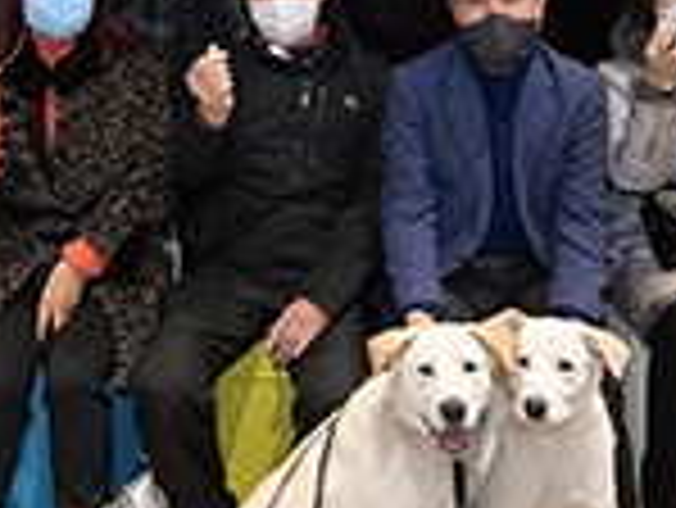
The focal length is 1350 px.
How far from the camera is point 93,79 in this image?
9.86 feet

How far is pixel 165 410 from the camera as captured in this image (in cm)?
274

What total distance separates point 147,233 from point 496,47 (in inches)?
34.4

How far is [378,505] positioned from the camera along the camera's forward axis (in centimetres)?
234

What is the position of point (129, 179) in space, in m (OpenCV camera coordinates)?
(-0.47, -0.17, 2.98)

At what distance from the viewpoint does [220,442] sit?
289cm

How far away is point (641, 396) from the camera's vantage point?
10.1 ft

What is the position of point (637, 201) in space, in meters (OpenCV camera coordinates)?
(0.69, -0.12, 3.15)

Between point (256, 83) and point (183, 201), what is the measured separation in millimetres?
360

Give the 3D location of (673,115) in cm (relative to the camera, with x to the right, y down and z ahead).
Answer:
(75, -31, 304)

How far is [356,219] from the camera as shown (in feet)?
9.75

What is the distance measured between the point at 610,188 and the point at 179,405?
1124 mm

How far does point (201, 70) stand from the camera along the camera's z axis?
111 inches

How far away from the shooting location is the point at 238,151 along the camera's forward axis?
299 cm

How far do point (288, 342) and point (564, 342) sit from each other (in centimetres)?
71

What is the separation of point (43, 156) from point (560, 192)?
45.3 inches

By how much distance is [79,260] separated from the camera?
9.52 feet
